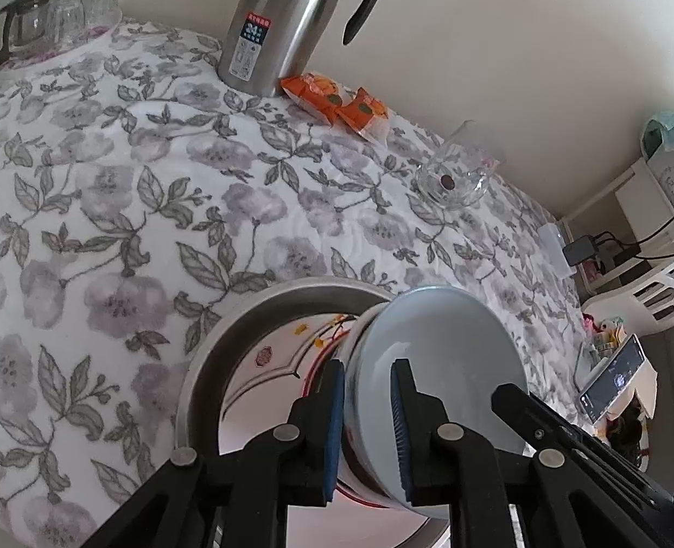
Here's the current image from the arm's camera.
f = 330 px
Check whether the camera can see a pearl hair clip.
No.
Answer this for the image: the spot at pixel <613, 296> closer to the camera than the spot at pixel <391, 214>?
No.
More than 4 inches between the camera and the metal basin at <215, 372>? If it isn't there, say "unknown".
Yes.
